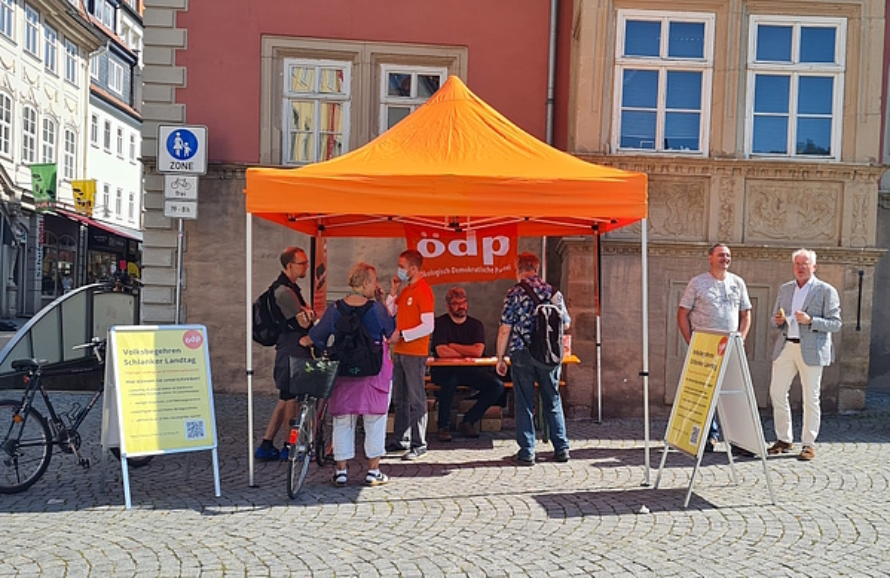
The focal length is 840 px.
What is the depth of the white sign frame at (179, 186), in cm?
920.3
